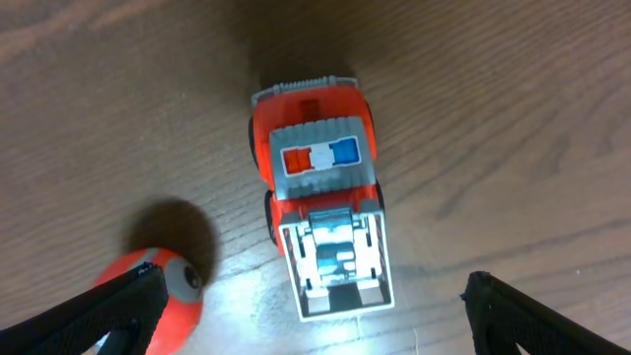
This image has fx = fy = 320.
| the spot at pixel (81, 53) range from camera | 0.18m |
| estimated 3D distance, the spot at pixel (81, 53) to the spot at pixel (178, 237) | 0.12m |
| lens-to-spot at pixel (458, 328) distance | 0.22m |
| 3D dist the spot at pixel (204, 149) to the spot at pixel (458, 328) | 0.21m |
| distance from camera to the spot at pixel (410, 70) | 0.19m |
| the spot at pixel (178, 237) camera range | 0.20m |
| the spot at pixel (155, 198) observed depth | 0.19m |
